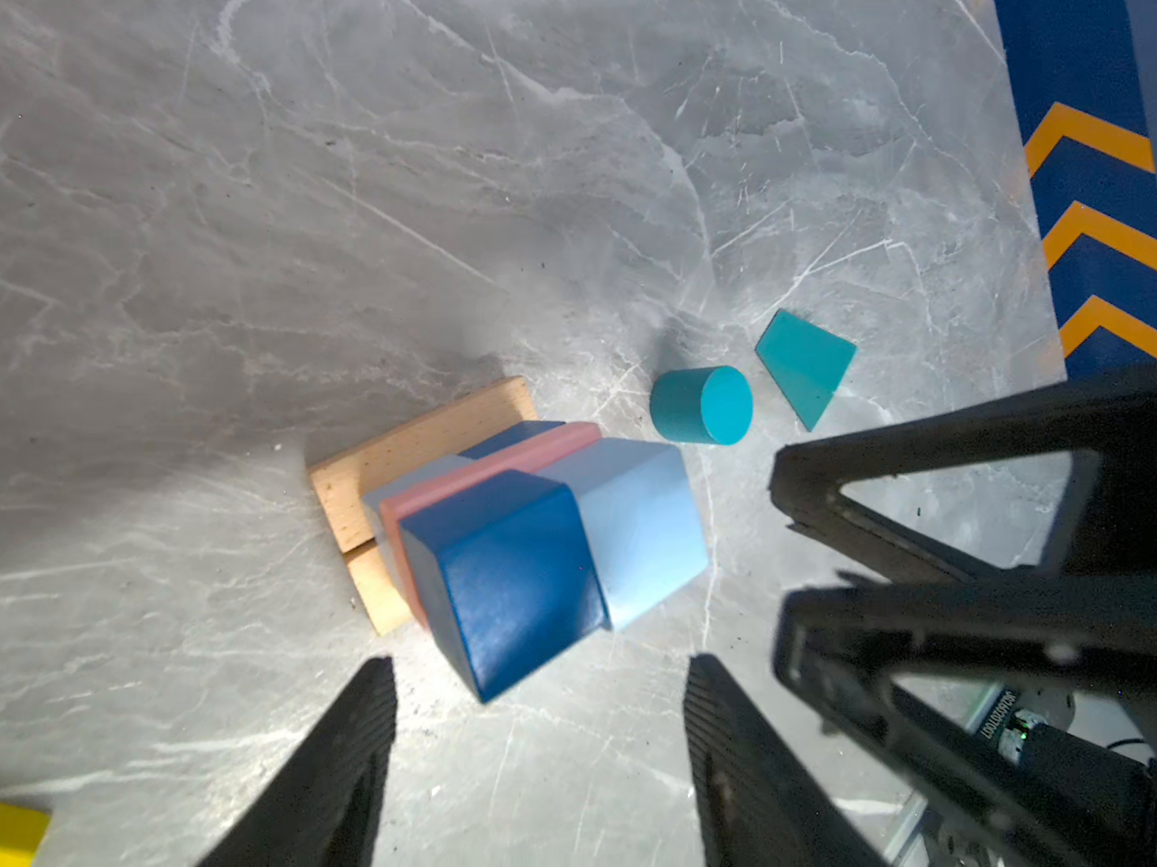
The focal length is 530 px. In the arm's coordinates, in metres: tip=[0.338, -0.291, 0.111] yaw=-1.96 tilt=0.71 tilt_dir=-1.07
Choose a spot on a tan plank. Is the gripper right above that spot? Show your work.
Tan plank: at (385, 605)
Spot straight below the gripper: (520, 675)
Offset right in the picture ≈ -0.009 m
Offset up in the picture ≈ -0.008 m, after correcting for the viewing angle (in raw pixels, the point is above the landing spot)
Picture right, in the arm's axes = (cos(yaw), sin(yaw)) = (cos(-1.96), sin(-1.96)) = (-0.379, -0.925)
Picture up, in the arm's axes = (-sin(yaw), cos(yaw)) = (0.925, -0.379)
Move = offset right * picture right + offset up * picture up = -0.009 * (-0.379, -0.925) + (-0.008) * (0.925, -0.379) = (-0.004, 0.011) m
Goal = tip + move = (0.338, -0.291) + (-0.004, 0.011) = (0.334, -0.280) m
Distance to move = sqrt((-0.004)^2 + 0.011^2) = 0.012 m
Lined up (within 0.02 m)? 0.012 < 0.02, so yes
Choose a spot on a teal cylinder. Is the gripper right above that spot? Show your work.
Teal cylinder: at (700, 399)
Spot straight below the gripper: (520, 675)
Offset right in the picture ≈ 0.108 m
Offset up in the picture ≈ 0.053 m
Picture right, in the arm's axes = (cos(yaw), sin(yaw)) = (cos(-1.96), sin(-1.96)) = (-0.379, -0.925)
Picture up, in the arm's axes = (-sin(yaw), cos(yaw)) = (0.925, -0.379)
Move = offset right * picture right + offset up * picture up = 0.108 * (-0.379, -0.925) + 0.053 * (0.925, -0.379) = (0.008, -0.120) m
Goal = tip + move = (0.338, -0.291) + (0.008, -0.120) = (0.346, -0.411) m
Distance to move = sqrt(0.008^2 + (-0.120)^2) = 0.120 m
Lined up (within 0.02 m)? 0.120 >= 0.02, so no
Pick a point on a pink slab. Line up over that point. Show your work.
Pink slab: at (554, 444)
Spot straight below the gripper: (520, 675)
Offset right in the picture ≈ 0.025 m
Offset up in the picture ≈ 0.038 m
Picture right, in the arm's axes = (cos(yaw), sin(yaw)) = (cos(-1.96), sin(-1.96)) = (-0.379, -0.925)
Picture up, in the arm's axes = (-sin(yaw), cos(yaw)) = (0.925, -0.379)
Move = offset right * picture right + offset up * picture up = 0.025 * (-0.379, -0.925) + 0.038 * (0.925, -0.379) = (0.026, -0.038) m
Goal = tip + move = (0.338, -0.291) + (0.026, -0.038) = (0.364, -0.329) m
Distance to move = sqrt(0.026^2 + (-0.038)^2) = 0.046 m
Lined up before the move (within 0.02 m)? 0.046 >= 0.02, so no
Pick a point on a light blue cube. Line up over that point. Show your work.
Light blue cube: at (627, 478)
Spot straight below the gripper: (520, 675)
Offset right in the picture ≈ 0.025 m
Offset up in the picture ≈ 0.033 m
Picture right, in the arm's axes = (cos(yaw), sin(yaw)) = (cos(-1.96), sin(-1.96)) = (-0.379, -0.925)
Picture up, in the arm's axes = (-sin(yaw), cos(yaw)) = (0.925, -0.379)
Move = offset right * picture right + offset up * picture up = 0.025 * (-0.379, -0.925) + 0.033 * (0.925, -0.379) = (0.021, -0.036) m
Goal = tip + move = (0.338, -0.291) + (0.021, -0.036) = (0.359, -0.327) m
Distance to move = sqrt(0.021^2 + (-0.036)^2) = 0.042 m
Lined up before the move (within 0.02 m)? 0.042 >= 0.02, so no
